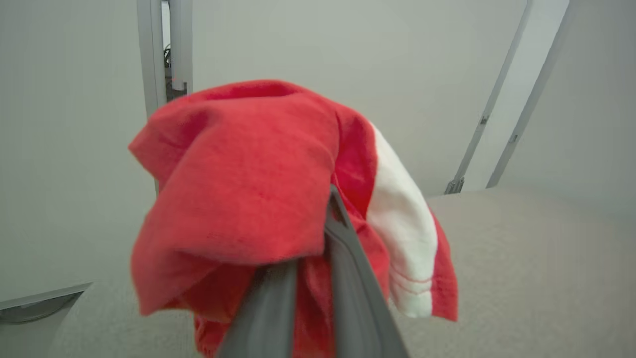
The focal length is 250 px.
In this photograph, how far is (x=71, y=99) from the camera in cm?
36.3

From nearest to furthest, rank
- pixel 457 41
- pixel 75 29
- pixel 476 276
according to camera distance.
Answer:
pixel 476 276, pixel 75 29, pixel 457 41

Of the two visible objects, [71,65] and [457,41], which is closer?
[71,65]

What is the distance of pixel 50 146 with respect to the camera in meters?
0.373

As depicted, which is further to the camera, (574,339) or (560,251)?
(560,251)

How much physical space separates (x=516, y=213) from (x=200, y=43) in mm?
654

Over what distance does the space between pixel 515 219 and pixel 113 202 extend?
29.32 inches

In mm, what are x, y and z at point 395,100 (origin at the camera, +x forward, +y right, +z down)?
(713, 235, -228)

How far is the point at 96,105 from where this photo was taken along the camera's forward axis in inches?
15.09

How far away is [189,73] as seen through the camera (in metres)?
0.430

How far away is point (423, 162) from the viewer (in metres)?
0.933

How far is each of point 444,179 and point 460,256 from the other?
84.4 centimetres

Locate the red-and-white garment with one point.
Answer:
(238, 188)

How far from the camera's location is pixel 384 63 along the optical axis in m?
0.634

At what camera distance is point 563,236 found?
1.286ft

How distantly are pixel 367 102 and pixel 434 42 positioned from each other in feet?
0.882

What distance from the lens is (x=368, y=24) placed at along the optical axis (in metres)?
0.559

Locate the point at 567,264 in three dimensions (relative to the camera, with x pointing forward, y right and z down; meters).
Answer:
(0.319, 0.351, 0.120)
